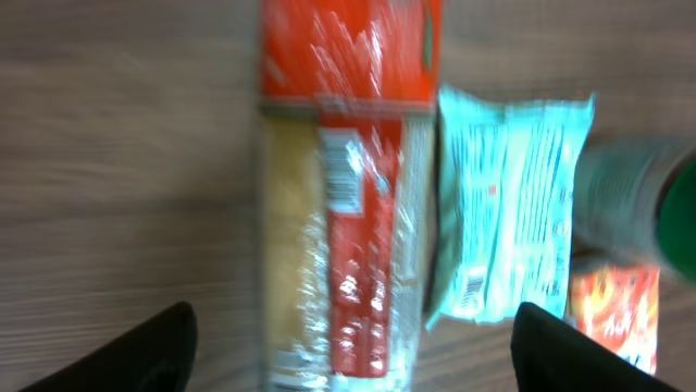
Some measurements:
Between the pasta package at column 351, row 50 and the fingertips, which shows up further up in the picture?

The pasta package at column 351, row 50 is further up in the picture.

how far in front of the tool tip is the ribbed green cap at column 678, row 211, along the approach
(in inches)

The ribbed green cap at column 678, row 211 is 2.2 inches ahead.

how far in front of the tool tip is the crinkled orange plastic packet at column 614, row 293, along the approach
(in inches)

The crinkled orange plastic packet at column 614, row 293 is 3.5 inches ahead.

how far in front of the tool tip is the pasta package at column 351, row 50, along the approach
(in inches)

The pasta package at column 351, row 50 is 4.0 inches ahead.

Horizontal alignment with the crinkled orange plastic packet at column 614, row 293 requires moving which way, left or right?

right

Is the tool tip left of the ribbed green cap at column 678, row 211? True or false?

True.

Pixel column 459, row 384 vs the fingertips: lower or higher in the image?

In the image, pixel column 459, row 384 appears lower than the fingertips.

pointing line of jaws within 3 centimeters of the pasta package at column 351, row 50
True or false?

False.

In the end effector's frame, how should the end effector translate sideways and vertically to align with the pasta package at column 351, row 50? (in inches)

To line the gripper up with the pasta package at column 351, row 50 in its own frame, it should move 0.1 inches right and 2.4 inches up.

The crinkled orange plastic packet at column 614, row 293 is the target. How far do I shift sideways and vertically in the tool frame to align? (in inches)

Aligning the claw with the crinkled orange plastic packet at column 614, row 293 in gripper coordinates takes 6.1 inches right and 2.7 inches down.

